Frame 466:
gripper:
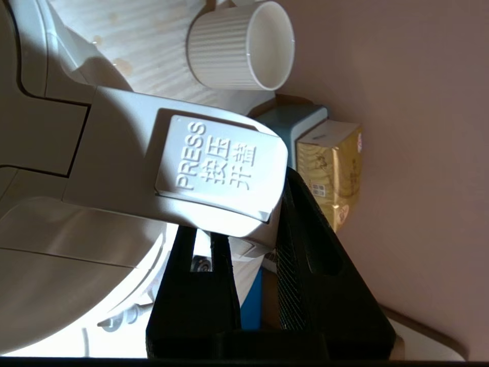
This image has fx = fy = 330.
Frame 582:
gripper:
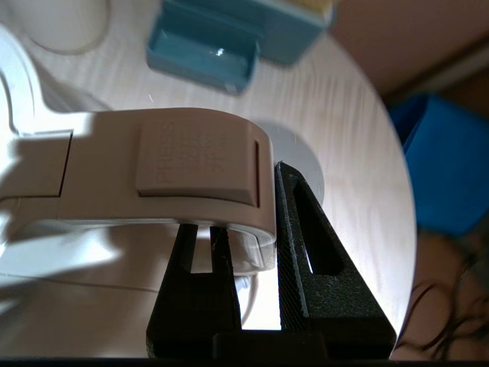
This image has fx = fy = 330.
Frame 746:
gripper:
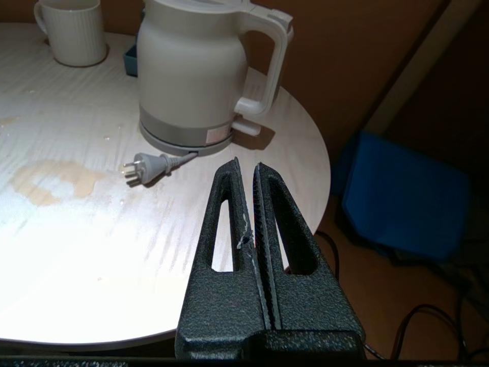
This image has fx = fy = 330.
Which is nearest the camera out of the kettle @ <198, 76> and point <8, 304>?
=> point <8, 304>
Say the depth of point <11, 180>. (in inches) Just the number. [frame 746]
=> 14
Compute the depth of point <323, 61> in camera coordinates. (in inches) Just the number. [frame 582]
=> 18
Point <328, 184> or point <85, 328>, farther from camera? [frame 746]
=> point <328, 184>
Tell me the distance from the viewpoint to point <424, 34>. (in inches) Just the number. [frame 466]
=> 16
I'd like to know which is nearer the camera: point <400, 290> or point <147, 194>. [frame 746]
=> point <147, 194>
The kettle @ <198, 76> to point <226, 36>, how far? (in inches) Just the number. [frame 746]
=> 2
